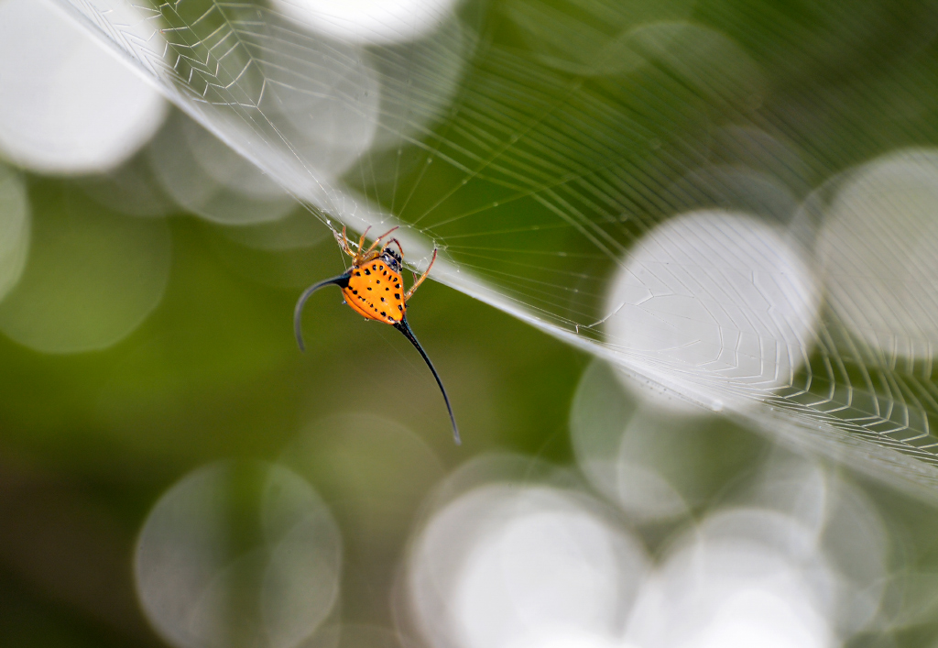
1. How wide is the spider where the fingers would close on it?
19 mm
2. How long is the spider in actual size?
28 mm
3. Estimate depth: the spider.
69 mm
